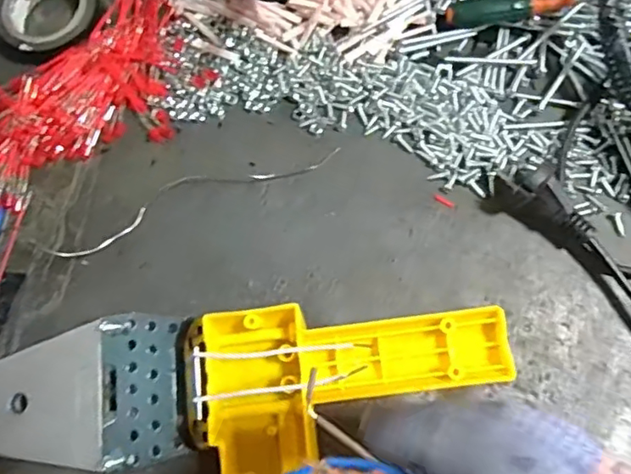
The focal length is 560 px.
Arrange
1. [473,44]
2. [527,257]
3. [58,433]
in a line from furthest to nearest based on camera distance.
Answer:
[473,44] → [527,257] → [58,433]

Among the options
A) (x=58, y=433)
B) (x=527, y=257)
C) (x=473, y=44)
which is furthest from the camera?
(x=473, y=44)

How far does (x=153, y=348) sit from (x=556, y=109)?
266 millimetres

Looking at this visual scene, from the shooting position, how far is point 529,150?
0.33 metres

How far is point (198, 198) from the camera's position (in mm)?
325

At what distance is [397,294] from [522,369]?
2.96 inches

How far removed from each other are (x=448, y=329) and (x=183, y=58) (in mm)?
221

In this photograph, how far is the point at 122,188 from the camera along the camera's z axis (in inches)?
12.79

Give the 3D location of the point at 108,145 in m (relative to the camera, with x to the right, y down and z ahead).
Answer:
(-0.122, -0.055, 0.331)

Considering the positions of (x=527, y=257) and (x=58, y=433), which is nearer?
(x=58, y=433)

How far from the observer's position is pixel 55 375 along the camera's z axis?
0.946 feet

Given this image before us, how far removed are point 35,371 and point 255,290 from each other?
0.11 meters

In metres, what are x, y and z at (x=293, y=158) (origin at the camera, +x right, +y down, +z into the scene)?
(-0.013, -0.047, 0.328)

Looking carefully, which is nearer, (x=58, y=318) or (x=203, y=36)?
(x=58, y=318)

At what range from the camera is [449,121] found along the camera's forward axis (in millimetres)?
327

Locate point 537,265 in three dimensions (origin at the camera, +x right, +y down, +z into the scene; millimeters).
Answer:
(124, 15, 312)

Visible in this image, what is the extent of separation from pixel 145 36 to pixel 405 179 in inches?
7.17

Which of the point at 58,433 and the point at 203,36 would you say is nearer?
the point at 58,433

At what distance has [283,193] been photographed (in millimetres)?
325

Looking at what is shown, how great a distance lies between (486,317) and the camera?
0.27m

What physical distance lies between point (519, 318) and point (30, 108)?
0.30 m

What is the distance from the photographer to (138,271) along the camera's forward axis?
314mm

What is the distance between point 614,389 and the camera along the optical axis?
30.3 centimetres
